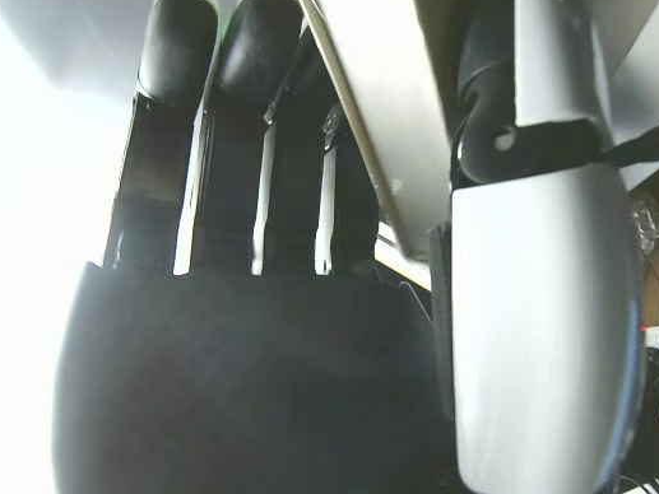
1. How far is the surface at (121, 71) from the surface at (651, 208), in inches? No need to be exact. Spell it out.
thirty-nine inches
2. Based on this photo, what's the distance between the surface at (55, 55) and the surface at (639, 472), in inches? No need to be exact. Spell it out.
forty-seven inches
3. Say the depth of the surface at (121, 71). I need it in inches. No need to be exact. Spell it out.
thirteen inches
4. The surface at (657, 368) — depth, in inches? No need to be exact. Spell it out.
thirty inches
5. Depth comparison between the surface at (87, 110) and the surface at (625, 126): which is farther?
the surface at (625, 126)
